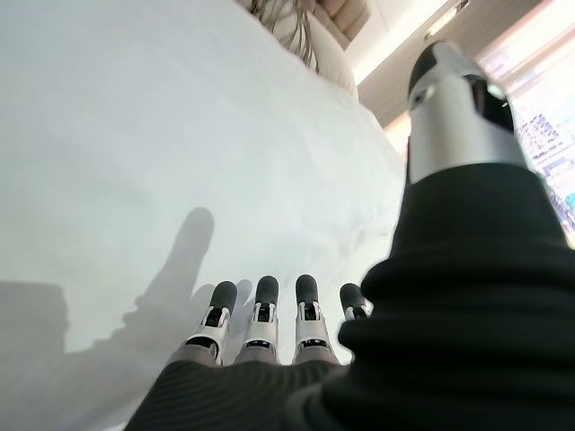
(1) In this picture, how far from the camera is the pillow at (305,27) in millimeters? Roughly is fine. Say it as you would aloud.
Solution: Nine hundred fifty-seven millimetres.
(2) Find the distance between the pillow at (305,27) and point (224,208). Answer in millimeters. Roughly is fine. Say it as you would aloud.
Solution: One thousand five millimetres.
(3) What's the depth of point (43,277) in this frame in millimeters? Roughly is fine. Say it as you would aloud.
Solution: One hundred twenty-one millimetres.
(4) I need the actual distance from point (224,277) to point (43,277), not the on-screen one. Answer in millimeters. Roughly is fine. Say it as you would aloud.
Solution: Eighty-nine millimetres.
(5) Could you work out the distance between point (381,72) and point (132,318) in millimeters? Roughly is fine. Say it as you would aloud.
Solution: Two thousand five hundred fifty-eight millimetres.
